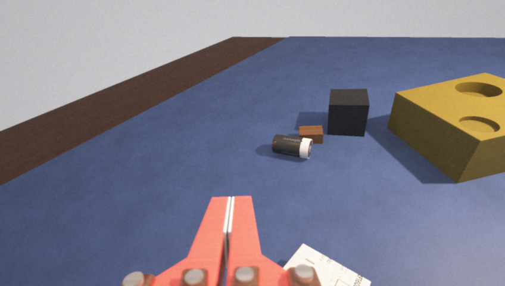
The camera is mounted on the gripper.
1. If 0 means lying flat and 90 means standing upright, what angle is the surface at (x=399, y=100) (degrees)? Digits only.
90
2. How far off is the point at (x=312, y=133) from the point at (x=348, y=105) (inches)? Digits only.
2.9
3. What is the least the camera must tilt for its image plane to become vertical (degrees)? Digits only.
36
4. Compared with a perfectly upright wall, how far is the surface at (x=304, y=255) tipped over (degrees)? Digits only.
67
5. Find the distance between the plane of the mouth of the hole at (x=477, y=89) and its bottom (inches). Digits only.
0.7
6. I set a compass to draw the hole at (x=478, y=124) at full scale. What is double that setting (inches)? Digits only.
1.5
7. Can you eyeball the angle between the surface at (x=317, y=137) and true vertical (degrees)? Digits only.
0
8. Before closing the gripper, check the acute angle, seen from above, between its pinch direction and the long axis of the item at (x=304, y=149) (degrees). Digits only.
28
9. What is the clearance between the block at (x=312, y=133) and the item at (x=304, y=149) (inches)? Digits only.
0.4
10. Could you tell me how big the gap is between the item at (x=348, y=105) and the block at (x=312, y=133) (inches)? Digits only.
0.4
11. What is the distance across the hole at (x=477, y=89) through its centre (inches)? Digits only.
2.1
